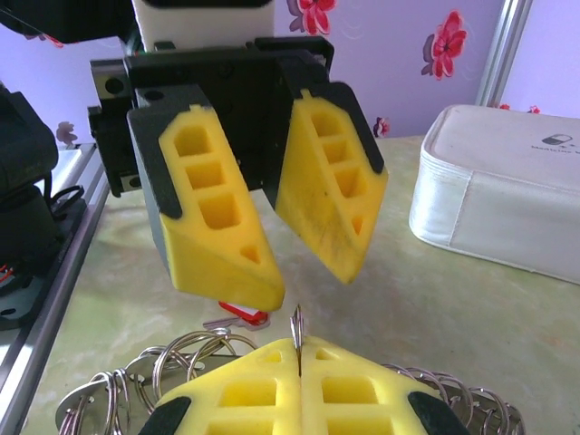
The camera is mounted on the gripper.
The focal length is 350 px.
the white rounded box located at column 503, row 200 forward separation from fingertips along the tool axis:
224 millimetres
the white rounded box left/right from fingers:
188 millimetres right
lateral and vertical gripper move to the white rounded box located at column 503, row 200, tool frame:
188 millimetres right, then 46 millimetres down
